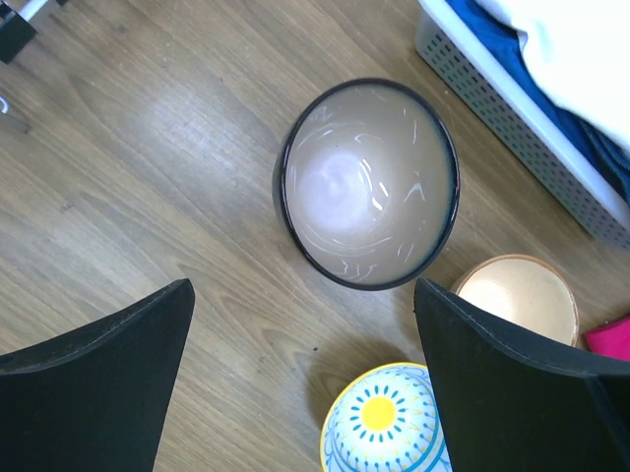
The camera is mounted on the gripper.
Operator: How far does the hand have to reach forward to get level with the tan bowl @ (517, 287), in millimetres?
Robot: 105 mm
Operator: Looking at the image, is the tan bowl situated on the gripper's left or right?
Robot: right
